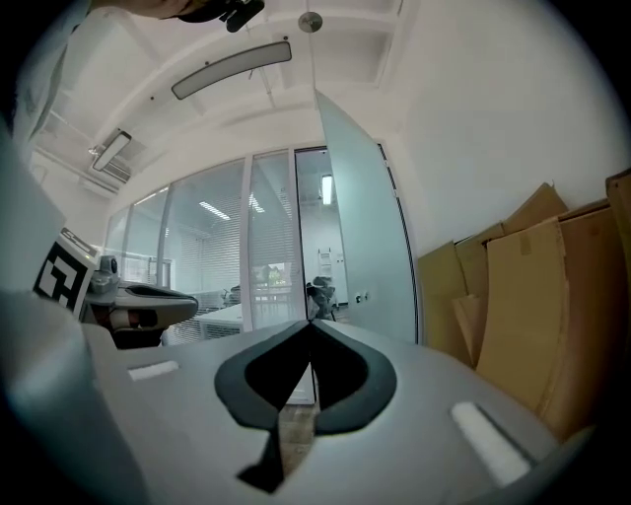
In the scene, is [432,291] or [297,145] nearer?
[432,291]

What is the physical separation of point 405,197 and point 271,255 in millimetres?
1185

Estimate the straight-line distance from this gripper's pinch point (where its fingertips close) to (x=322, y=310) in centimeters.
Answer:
204.4

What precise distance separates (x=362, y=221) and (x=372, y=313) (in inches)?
15.77

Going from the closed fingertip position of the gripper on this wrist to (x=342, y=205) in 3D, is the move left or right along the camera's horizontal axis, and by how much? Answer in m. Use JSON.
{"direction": "right", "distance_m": 0.118}

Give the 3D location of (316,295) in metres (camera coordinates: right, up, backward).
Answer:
(0.051, -0.655, -2.010)

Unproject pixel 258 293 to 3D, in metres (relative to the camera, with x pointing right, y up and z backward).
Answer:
(-0.412, -0.341, -1.062)

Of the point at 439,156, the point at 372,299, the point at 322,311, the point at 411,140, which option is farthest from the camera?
the point at 322,311

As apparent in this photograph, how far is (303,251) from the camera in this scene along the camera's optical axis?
1.10 metres

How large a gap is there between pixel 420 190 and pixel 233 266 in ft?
5.59

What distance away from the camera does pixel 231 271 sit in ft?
3.60

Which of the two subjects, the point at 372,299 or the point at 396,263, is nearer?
the point at 372,299

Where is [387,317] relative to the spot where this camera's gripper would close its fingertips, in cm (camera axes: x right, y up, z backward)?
(39.3, -30.3, -57.6)

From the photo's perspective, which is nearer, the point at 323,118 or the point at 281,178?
the point at 323,118

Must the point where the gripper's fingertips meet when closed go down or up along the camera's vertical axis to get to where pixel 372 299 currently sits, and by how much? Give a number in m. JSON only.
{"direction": "down", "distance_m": 0.163}

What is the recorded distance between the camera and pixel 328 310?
204.1 centimetres

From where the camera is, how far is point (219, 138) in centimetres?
133.9

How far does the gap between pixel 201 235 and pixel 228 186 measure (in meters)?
0.51

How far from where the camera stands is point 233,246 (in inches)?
44.45

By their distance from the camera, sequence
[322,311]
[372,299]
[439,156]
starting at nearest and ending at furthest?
[372,299] < [439,156] < [322,311]

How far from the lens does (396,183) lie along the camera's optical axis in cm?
111.0

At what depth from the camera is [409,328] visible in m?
0.95

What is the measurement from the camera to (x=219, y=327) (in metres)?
1.04

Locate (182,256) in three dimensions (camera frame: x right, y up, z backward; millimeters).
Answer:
(-1242, -82, -1150)

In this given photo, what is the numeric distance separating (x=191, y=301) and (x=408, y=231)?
127.9 centimetres

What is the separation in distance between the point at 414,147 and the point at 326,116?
103.1 cm

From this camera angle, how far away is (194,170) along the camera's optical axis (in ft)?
4.23
